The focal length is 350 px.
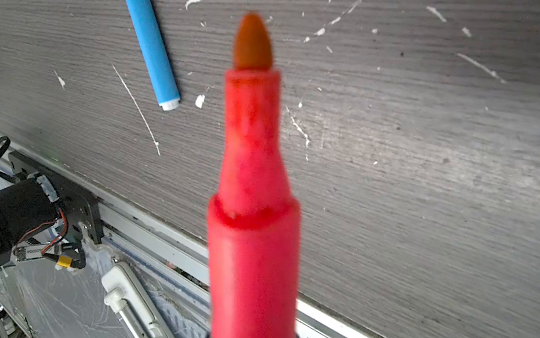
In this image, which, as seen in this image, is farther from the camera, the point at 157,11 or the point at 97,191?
the point at 97,191

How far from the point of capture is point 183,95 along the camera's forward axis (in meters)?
0.246

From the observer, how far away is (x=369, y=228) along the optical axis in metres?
0.201

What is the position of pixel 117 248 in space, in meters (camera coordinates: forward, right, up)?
(0.385, -0.172, -0.082)

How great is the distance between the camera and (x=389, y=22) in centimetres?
15.5

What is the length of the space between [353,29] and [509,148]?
0.268 feet

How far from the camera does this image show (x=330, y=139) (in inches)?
7.62

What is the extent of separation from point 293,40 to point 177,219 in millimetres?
186

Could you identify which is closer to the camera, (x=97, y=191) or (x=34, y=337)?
(x=97, y=191)

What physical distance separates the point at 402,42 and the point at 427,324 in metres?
0.144

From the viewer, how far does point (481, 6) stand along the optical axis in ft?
0.445

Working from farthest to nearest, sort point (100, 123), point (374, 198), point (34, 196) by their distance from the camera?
point (34, 196) → point (100, 123) → point (374, 198)

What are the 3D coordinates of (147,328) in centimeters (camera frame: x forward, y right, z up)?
(37.1, -13.0, -15.6)

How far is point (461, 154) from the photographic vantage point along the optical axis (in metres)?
0.160

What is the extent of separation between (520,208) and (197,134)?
191 mm

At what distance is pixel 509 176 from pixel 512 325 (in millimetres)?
73

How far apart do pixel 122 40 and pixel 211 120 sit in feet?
0.319

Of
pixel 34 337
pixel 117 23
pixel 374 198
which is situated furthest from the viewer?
pixel 34 337

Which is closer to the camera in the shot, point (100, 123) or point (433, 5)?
point (433, 5)

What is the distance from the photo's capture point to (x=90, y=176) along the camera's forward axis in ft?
1.220

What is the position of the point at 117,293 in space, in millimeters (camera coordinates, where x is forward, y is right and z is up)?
(370, -164, -123)

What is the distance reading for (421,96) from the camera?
16.0 centimetres

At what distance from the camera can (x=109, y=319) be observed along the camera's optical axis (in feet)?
1.563
